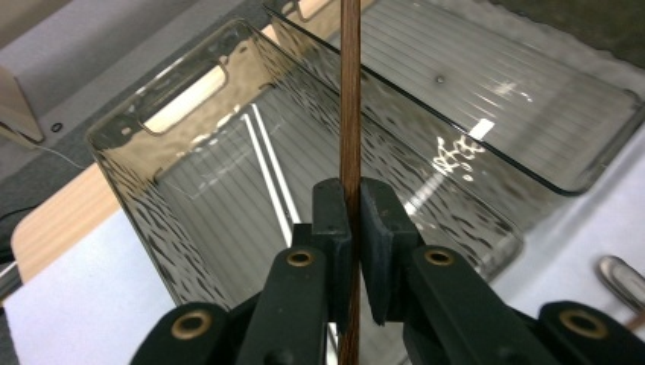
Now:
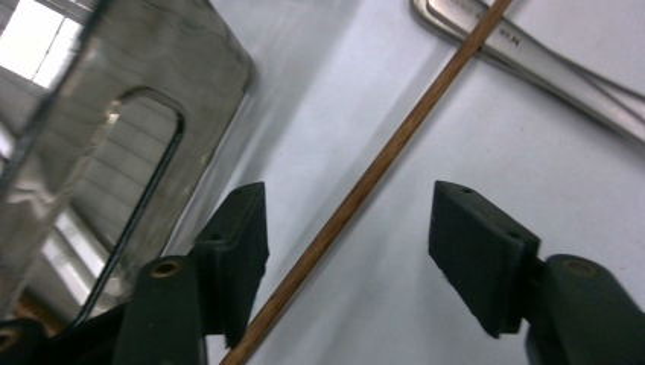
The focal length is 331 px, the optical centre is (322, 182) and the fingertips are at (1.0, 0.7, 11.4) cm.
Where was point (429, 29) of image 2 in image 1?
[609, 289]
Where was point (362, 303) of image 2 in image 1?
out of view
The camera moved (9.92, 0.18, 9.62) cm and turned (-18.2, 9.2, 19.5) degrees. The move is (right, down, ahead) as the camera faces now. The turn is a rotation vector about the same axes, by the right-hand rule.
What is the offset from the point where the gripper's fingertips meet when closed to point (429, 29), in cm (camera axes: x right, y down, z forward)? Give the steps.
Same point in image 1: (609, 289)
Lens distortion: small
With the camera's turn undone = (609, 289) rotated by (18.2, -9.2, -19.5) degrees = (526, 96)
Shift in x = 526 - 429 = 97 px
Pixels from centre = 526 - 322 = 204 px
Depth = (focal length * move right - pixels from centre * move ahead) / shift = (331 * 9.92 - 204 * 9.62) / 97 = (3283.52 - 1962.48) / 97 = 1321.04 / 97 = 13.6 cm
Right of the camera = (x - centre x) * depth / focal length = (429 - 322) * 13.6 / 331 = 4.4 cm
Down from the camera = (y - centre y) * depth / focal length = (29 - 182) * 13.6 / 331 = -6.3 cm
Offset = (right, down, depth) - fingertips = (4.4, -6.3, 13.6) - (1.0, 0.7, 11.4) = (3.4, -7.0, 2.2) cm
Is that point where the fingertips would close? no
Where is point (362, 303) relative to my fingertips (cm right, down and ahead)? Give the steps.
Same point in image 1: out of view, so can't triangulate
Estimated depth ≈ 13.1 cm
Right of the camera = (x - centre x) * depth / focal length = (362 - 322) * 13.1 / 331 = 1.6 cm
Down from the camera = (y - centre y) * depth / focal length = (303 - 182) * 13.1 / 331 = 4.8 cm
Offset = (right, down, depth) - fingertips = (1.6, 4.8, 13.1) - (1.0, 0.7, 11.4) = (0.6, 4.1, 1.7) cm
Is that point where the fingertips would close? no
